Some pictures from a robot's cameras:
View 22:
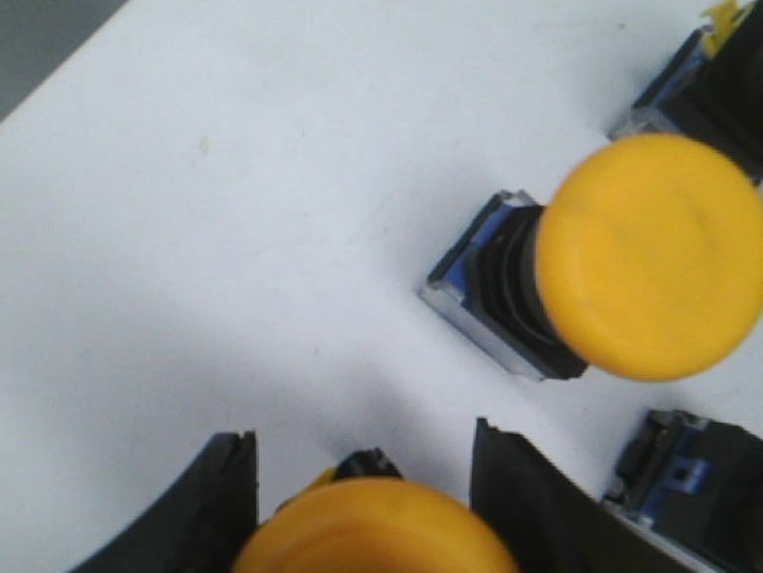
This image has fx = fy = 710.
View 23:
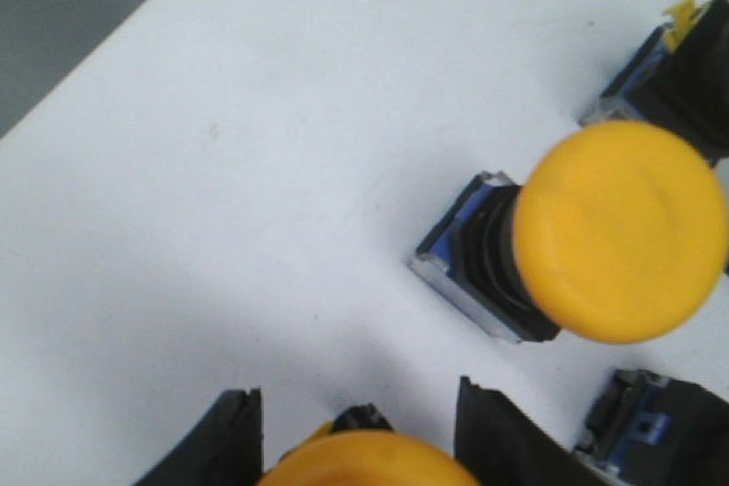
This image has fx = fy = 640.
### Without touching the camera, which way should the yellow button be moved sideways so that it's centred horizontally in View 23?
left

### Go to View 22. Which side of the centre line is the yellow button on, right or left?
right

